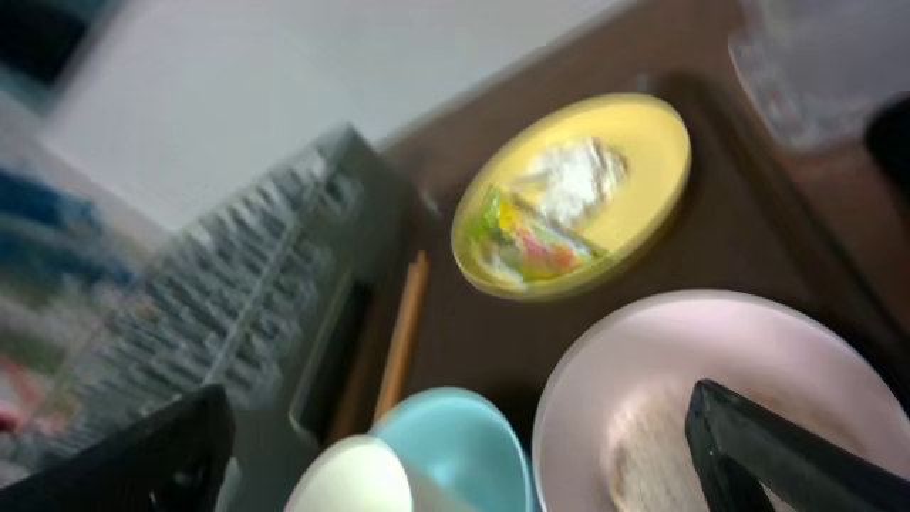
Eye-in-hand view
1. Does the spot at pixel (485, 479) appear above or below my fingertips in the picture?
below
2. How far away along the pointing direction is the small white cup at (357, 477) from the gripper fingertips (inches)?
2.6 in
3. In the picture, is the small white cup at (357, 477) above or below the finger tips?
below
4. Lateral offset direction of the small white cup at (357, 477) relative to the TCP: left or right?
left
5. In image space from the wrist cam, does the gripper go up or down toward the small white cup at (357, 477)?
down
